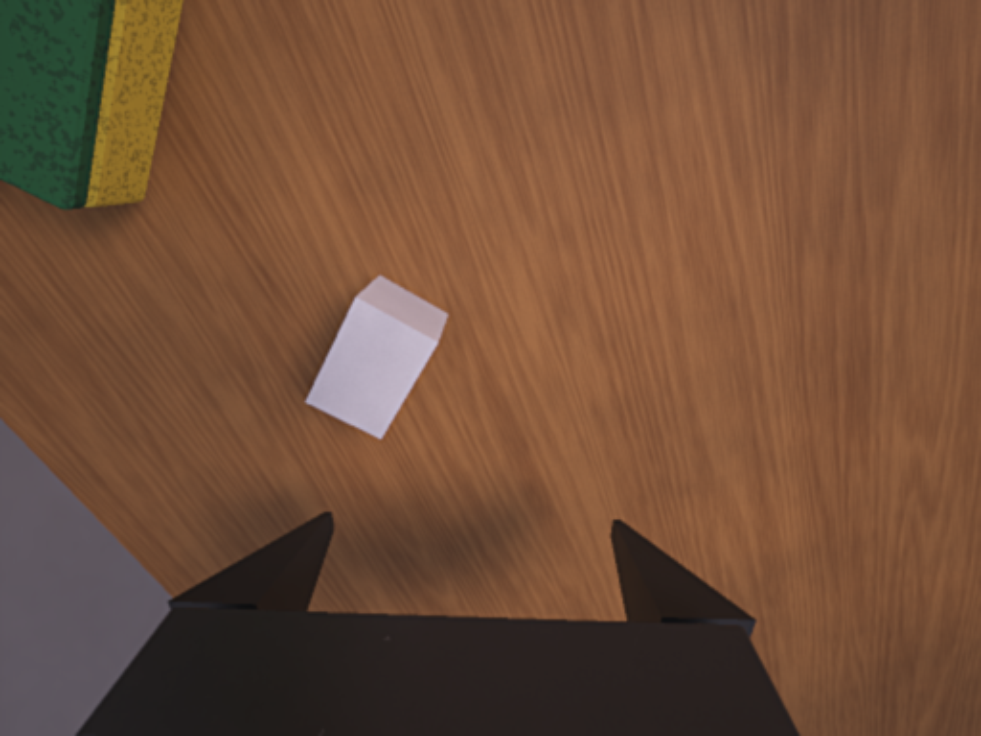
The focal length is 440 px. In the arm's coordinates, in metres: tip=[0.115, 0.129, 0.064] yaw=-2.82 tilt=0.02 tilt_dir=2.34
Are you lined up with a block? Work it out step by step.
Block: pixel (376, 357)
Where the gripper would land: (476, 460)
Offset right in the picture ≈ -0.028 m
Offset up in the picture ≈ 0.057 m
Picture right, in the arm's axes = (cos(yaw), sin(yaw)) = (cos(-2.82), sin(-2.82)) = (-0.949, -0.316)
Picture up, in the arm's axes = (-sin(yaw), cos(yaw)) = (0.316, -0.949)
Move = offset right * picture right + offset up * picture up = -0.028 * (-0.949, -0.316) + 0.057 * (0.316, -0.949) = (0.045, -0.045) m
New position = tip + move = (0.115, 0.129) + (0.045, -0.045) = (0.160, 0.084) m
Distance to move = sqrt(0.045^2 + (-0.045)^2) = 0.064 m
Lined up (within 0.02 m)? 0.064 >= 0.02, so no
